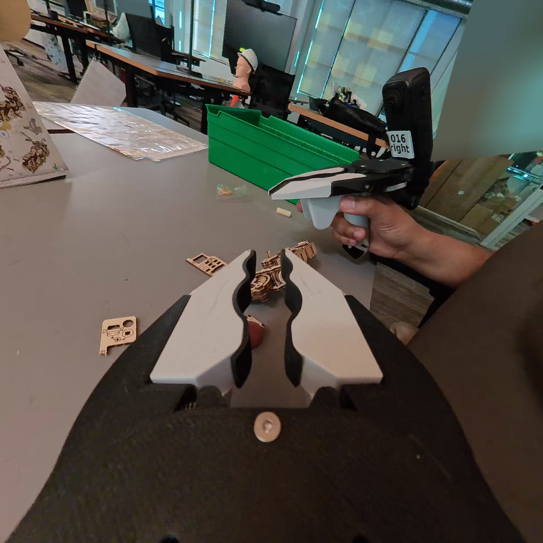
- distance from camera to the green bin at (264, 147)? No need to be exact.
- 420 millimetres
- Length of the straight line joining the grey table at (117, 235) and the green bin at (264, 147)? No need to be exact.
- 298 millimetres
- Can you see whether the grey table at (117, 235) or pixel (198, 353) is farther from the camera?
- The grey table at (117, 235)
